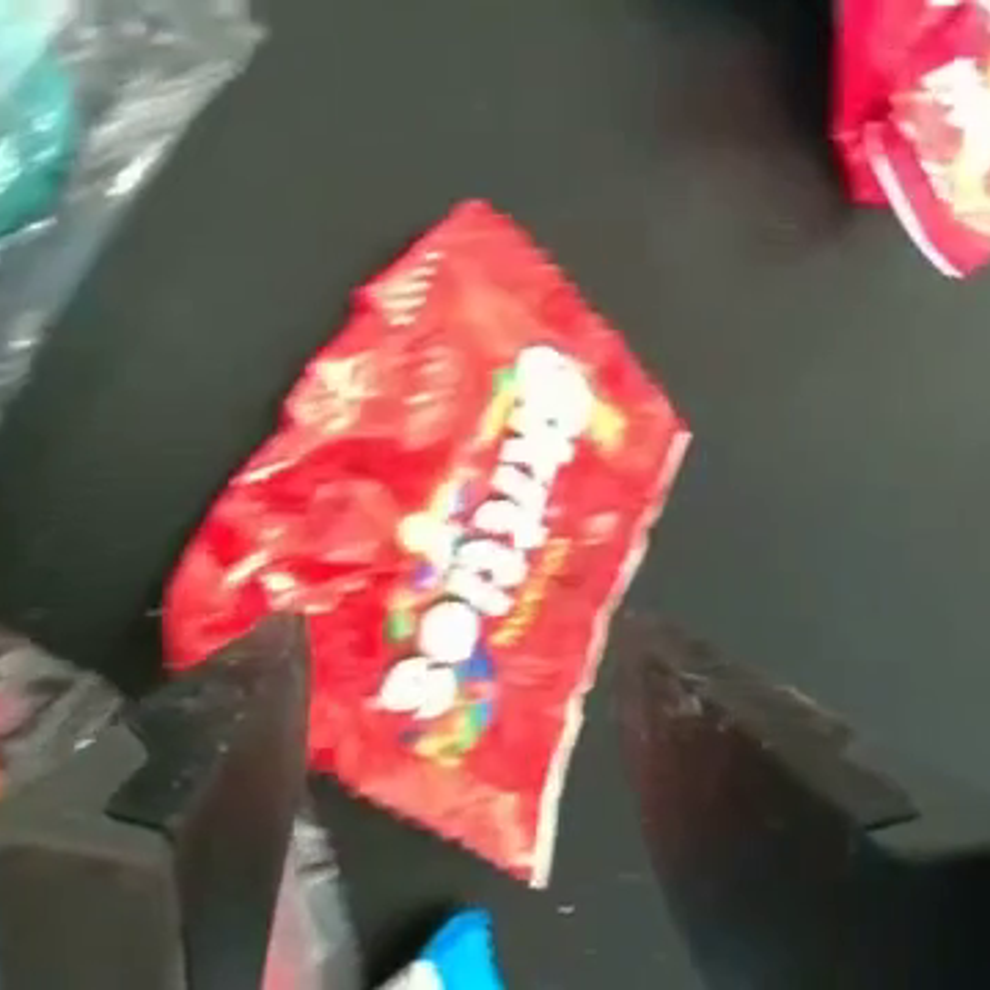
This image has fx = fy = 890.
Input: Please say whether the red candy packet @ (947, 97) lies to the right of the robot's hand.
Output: Yes.
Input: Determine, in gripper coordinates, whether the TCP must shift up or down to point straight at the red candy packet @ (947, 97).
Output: Up.
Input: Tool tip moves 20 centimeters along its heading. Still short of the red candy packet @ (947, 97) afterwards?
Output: No.
